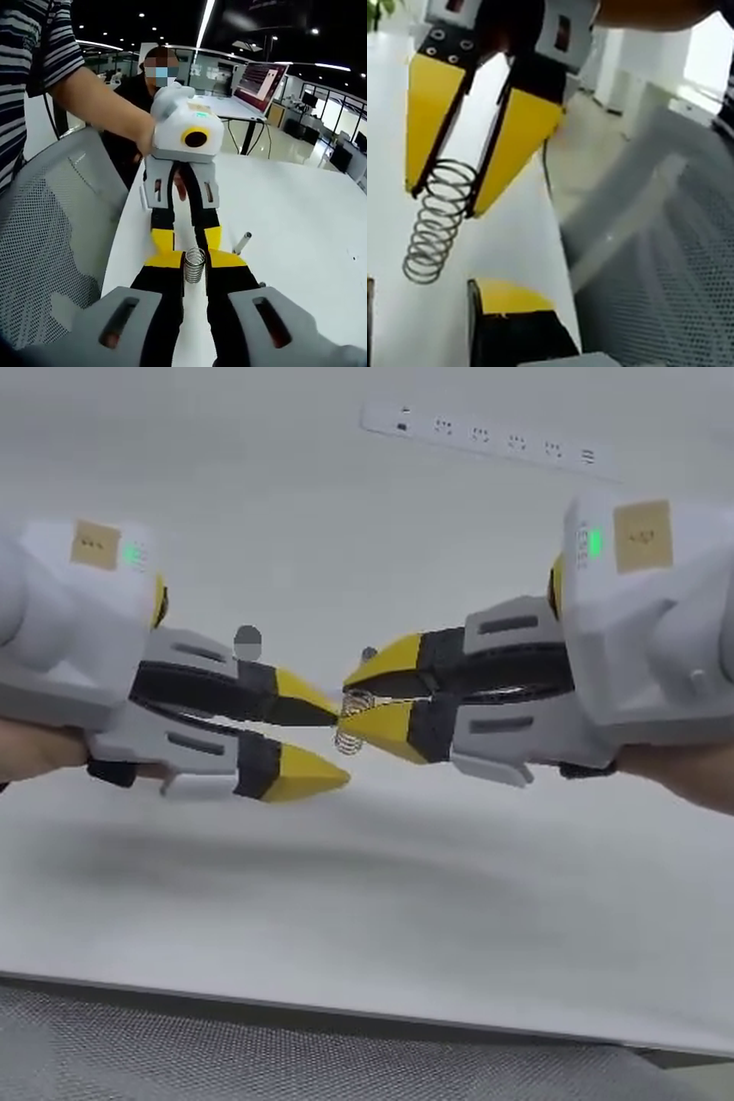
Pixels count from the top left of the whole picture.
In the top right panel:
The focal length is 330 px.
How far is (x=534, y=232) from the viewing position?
333 mm

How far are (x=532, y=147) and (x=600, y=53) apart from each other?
514.2 centimetres

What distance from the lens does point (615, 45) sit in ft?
14.96

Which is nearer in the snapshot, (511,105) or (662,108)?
(511,105)

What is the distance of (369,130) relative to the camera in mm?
417

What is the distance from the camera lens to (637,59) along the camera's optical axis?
4462 mm

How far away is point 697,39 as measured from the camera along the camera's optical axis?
13.034 ft

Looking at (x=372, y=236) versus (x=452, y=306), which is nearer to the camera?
(x=452, y=306)

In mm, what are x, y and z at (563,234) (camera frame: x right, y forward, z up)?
(16, 358, -56)

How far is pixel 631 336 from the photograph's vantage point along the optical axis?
0.24m

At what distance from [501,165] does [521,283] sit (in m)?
0.18

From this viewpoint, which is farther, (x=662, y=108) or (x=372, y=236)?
(x=662, y=108)

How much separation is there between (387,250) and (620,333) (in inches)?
8.20

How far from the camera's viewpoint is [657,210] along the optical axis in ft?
1.00

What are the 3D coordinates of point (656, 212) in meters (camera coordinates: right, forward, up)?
(0.104, 0.304, -0.030)

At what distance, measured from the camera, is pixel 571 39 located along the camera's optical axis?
0.447 feet

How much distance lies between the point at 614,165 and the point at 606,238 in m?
0.07

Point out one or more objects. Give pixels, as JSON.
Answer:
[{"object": "spring", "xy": [436, 224]}]
